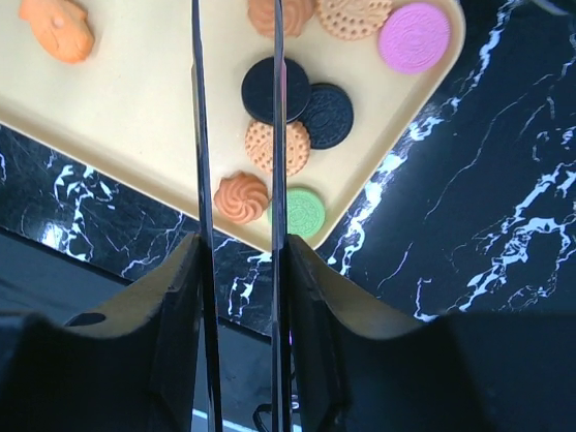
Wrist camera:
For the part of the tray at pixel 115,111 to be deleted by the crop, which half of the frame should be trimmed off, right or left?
left
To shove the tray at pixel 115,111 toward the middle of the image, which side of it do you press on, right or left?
left
